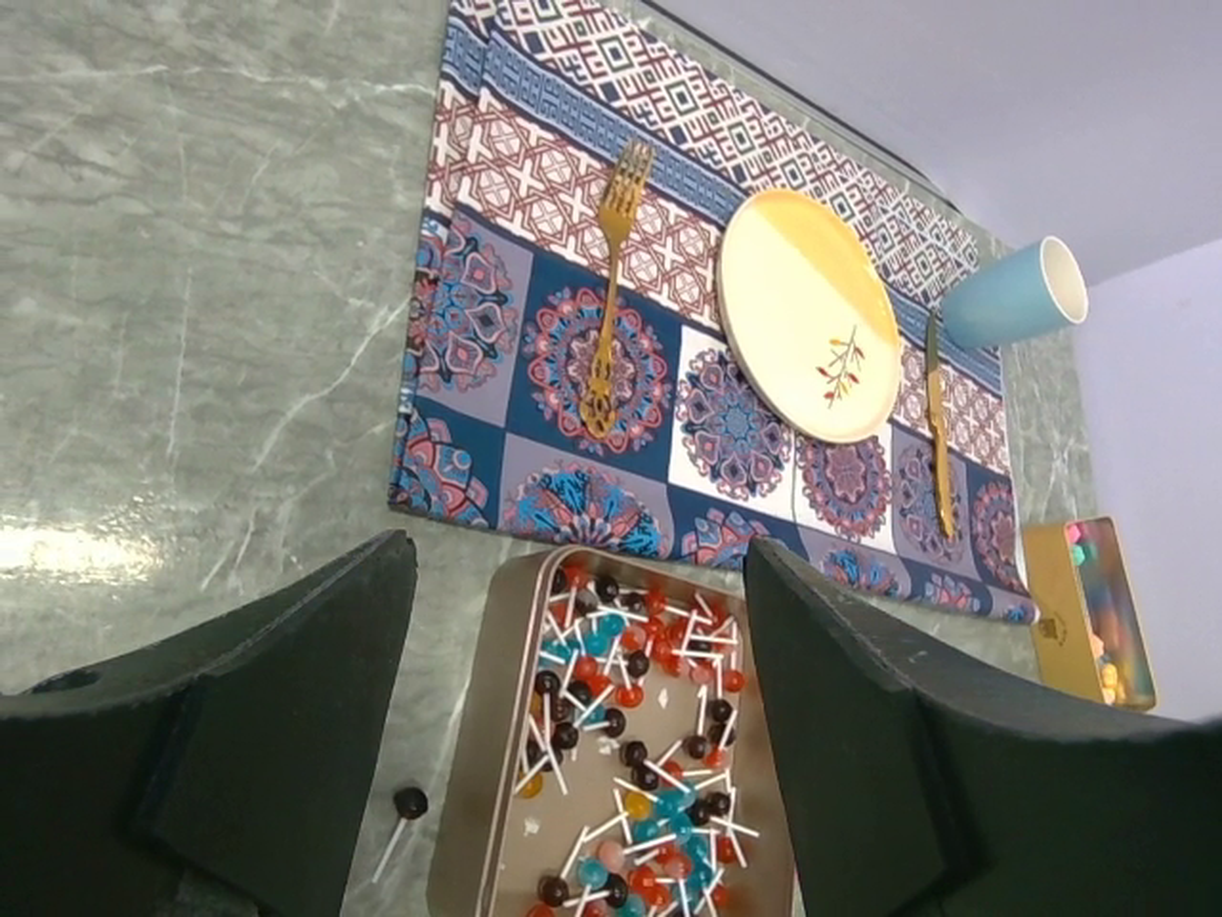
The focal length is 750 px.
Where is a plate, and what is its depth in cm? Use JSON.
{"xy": [808, 319], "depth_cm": 58.7}
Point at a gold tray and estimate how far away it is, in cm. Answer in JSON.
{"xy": [489, 820], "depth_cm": 31.9}
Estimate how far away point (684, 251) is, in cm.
53.0
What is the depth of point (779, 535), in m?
0.516
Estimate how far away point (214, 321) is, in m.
0.342
